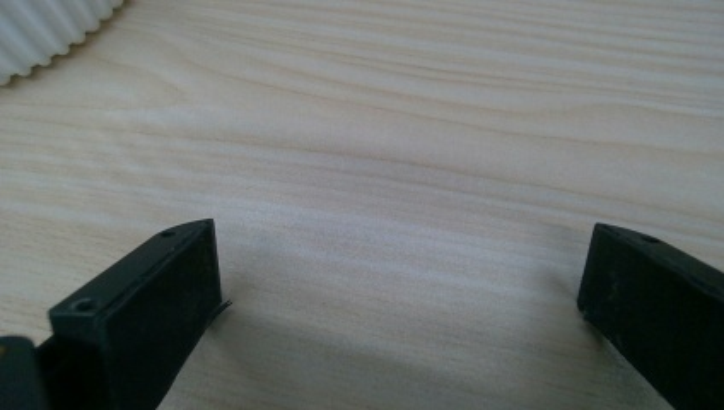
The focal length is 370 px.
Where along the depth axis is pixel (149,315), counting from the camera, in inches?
It's roughly 2.6 in from the lens.
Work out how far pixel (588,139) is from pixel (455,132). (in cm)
It comes to 5.5 cm.
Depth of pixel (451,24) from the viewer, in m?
Estimated at 0.187 m.
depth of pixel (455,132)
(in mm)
Roughly 158 mm from the viewpoint.
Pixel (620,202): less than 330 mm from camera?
Yes.
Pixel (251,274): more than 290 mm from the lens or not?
No.
